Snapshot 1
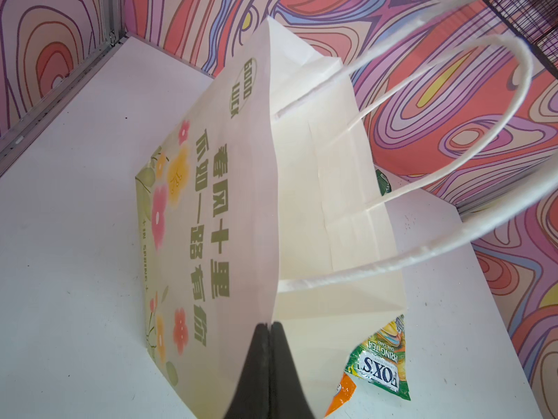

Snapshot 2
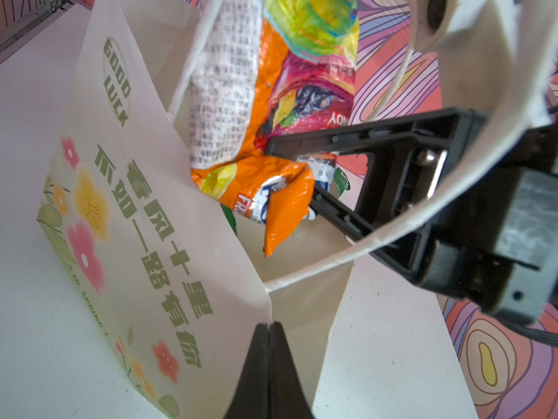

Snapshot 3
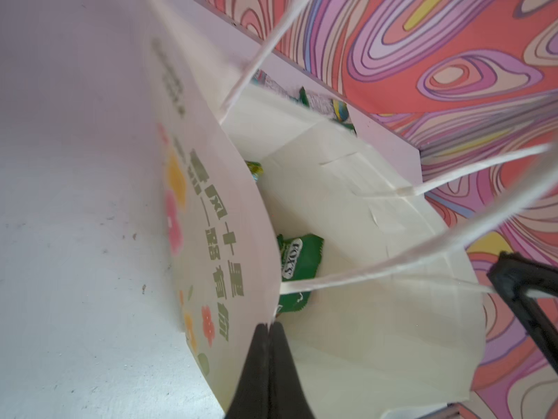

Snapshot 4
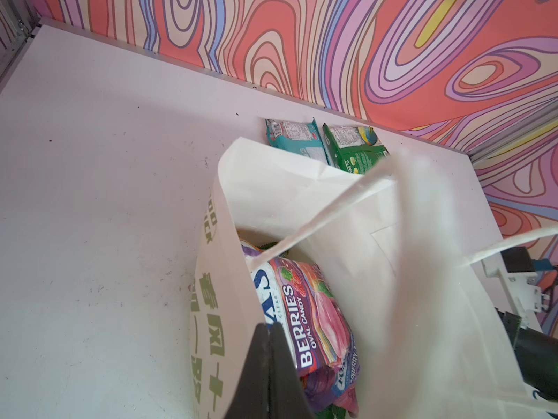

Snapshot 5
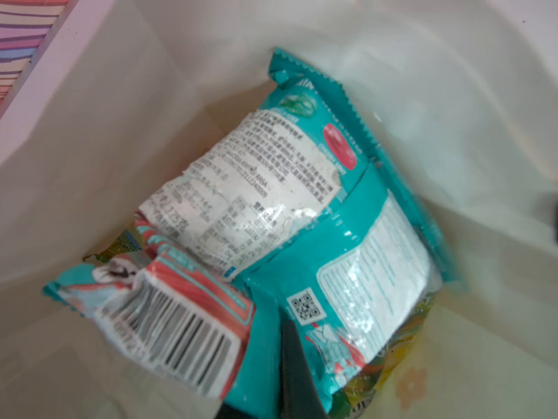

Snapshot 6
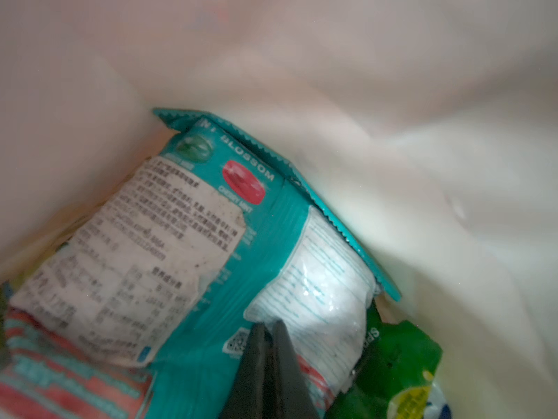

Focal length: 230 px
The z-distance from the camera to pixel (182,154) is 3.6 inches.
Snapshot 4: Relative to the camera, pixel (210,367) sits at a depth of 5.3 inches.
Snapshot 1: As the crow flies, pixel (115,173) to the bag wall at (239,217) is 12.8 inches.
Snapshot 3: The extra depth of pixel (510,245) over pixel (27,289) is 17.6 inches.
